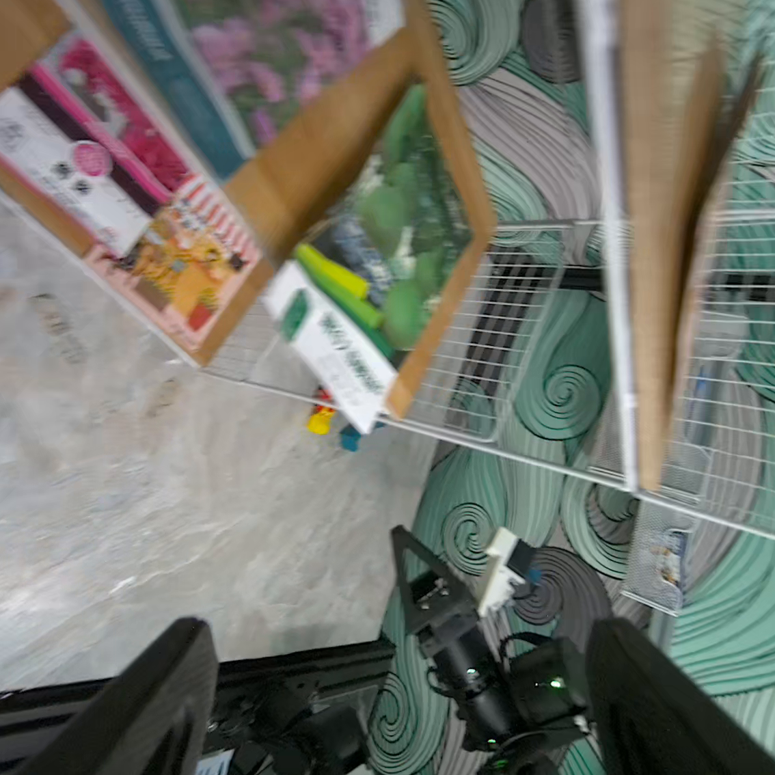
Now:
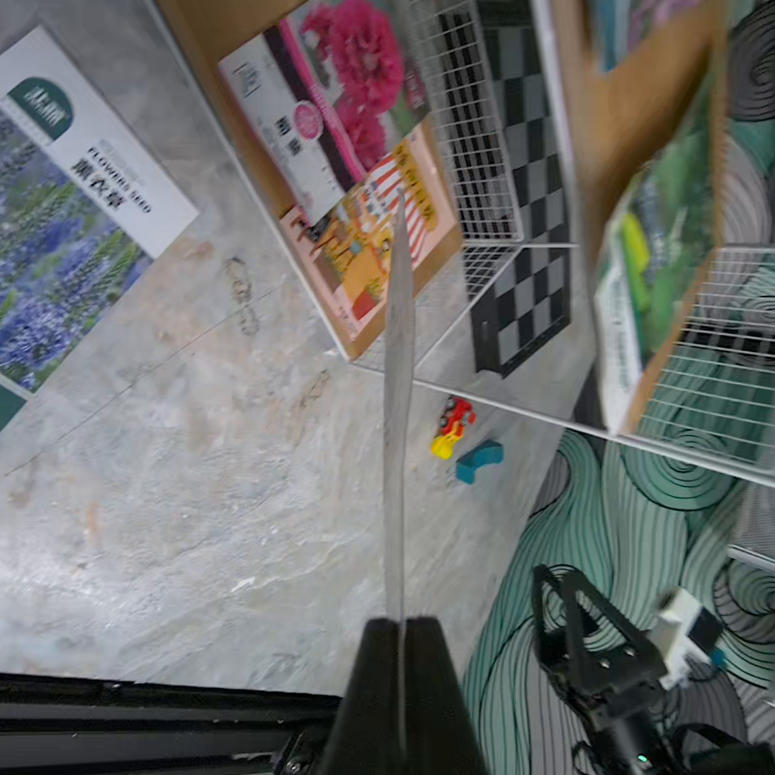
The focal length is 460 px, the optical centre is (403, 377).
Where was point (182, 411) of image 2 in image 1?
[15, 446]
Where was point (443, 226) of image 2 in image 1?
hidden
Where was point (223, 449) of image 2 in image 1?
[70, 471]
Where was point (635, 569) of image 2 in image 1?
[525, 497]
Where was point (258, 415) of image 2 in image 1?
[103, 433]
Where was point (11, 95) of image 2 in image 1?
out of view
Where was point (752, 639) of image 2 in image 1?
[615, 541]
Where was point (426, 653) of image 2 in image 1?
on the gripper
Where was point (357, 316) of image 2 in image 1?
[195, 328]
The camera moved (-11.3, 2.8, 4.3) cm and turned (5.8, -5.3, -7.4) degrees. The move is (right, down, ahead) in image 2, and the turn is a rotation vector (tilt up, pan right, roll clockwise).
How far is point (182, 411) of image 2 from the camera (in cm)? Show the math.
Same point in image 1: (15, 446)
Lens distortion: small
Corrected for the turn = (15, 446) rotated by (-5.8, 5.3, 7.4) degrees = (70, 442)
Disparity in x = 70 − 182 = -112 px
Pixels from centre = 70 − 403 = -333 px
Depth = (focal length × move right − pixels from centre × move ahead) ÷ disparity = (460 × (-11.3) − (-333) × 4.3) ÷ (-112) = (-5198 − (-1431.9)) ÷ (-112) = -3766.1 ÷ (-112) = 33.6 cm
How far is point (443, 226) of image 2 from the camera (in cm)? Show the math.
Same point in image 1: hidden, so can't triangulate
Depth ≈ 48.6 cm
